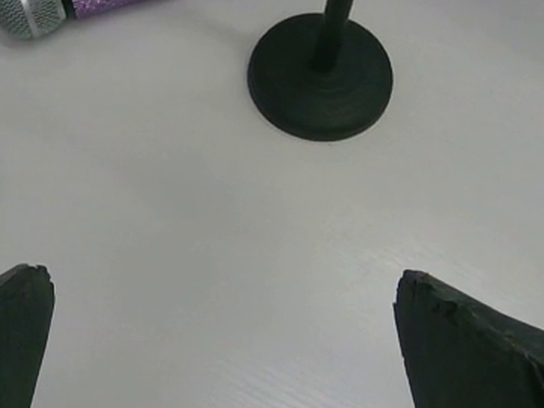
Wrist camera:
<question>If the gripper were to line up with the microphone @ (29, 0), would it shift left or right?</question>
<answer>Left</answer>
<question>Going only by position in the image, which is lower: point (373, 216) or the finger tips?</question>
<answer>The finger tips</answer>
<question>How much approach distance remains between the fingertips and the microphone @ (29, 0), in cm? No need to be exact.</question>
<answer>31cm</answer>
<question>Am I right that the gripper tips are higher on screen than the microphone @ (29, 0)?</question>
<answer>No</answer>
